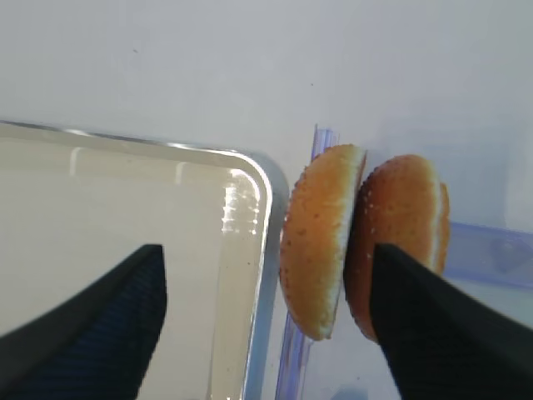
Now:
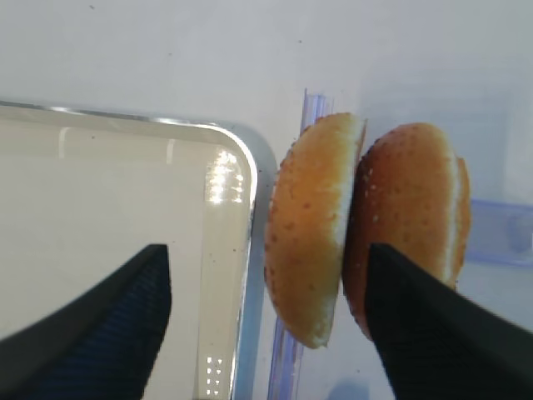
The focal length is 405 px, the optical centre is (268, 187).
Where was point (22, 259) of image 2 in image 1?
[58, 266]
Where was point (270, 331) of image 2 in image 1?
[278, 338]
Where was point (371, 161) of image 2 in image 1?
[370, 185]
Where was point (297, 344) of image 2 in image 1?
[303, 350]
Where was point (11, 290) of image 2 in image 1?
[45, 294]
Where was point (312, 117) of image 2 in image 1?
[321, 147]
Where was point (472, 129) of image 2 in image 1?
[460, 162]
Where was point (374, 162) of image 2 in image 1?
[372, 186]
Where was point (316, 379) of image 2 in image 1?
[319, 385]
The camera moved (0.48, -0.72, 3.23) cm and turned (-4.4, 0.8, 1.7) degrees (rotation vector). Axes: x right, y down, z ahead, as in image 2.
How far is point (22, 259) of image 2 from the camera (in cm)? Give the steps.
Same point in image 1: (58, 266)
Lens distortion: small
Without the rotation = (58, 266) rotated by (4.4, -0.8, -1.7) degrees = (55, 241)
Disparity in x = 55 − 22 = 33 px
Pixels from centre = 55 − 268 = -213 px
Depth = (focal length × move right − pixels from centre × move ahead) / disparity = (405 × 0.48 − (-213) × 3.23) / 33 = (194.4 − (-687.99)) / 33 = 882.39 / 33 = 26.7 cm
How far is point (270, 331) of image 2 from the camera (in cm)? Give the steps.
Same point in image 1: (278, 338)
Lens distortion: small
Without the rotation = (278, 338) rotated by (4.4, -0.8, -1.7) degrees = (276, 303)
Disparity in y = 303 − 331 = -28 px
Pixels from centre = 303 − 187 = 116 px
Depth = (focal length × move down − pixels from centre × move ahead) / disparity = (405 × (-0.72) − 116 × 3.23) / (-28) = (-291.6 − 374.68) / (-28) = -666.28 / (-28) = 23.8 cm
